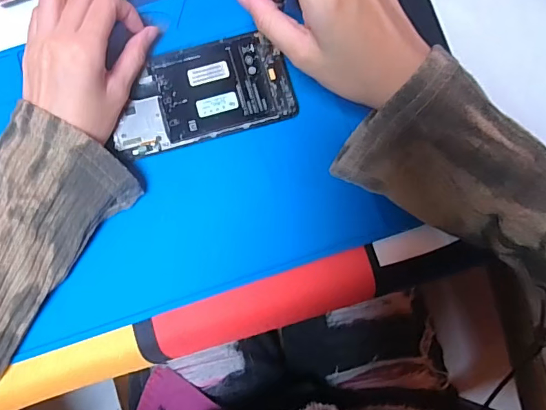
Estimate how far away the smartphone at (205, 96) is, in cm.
34.1
